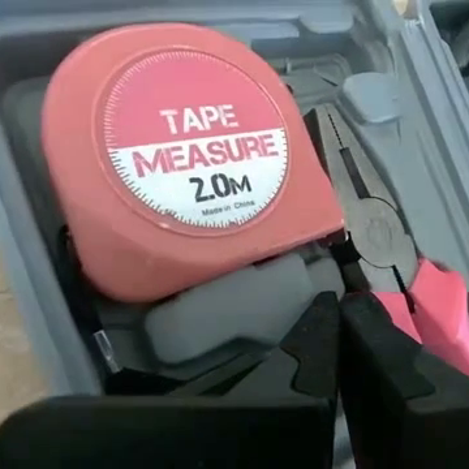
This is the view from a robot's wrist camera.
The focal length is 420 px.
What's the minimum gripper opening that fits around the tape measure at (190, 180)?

53 millimeters

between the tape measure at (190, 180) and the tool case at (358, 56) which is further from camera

the tool case

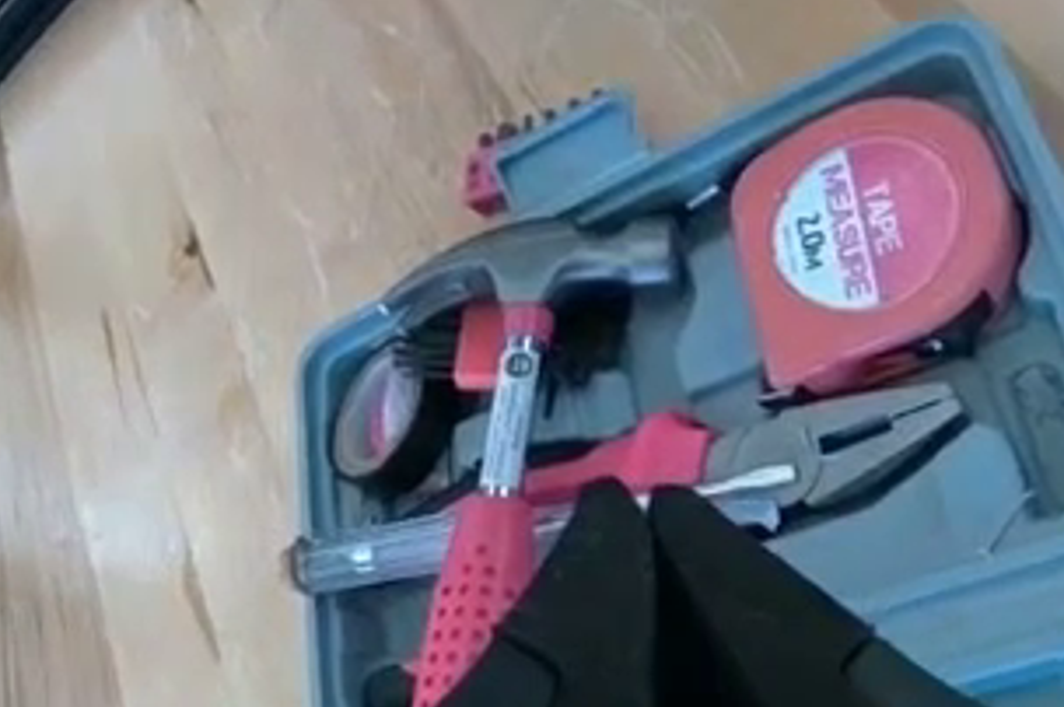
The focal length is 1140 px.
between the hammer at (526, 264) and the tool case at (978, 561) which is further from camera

the hammer

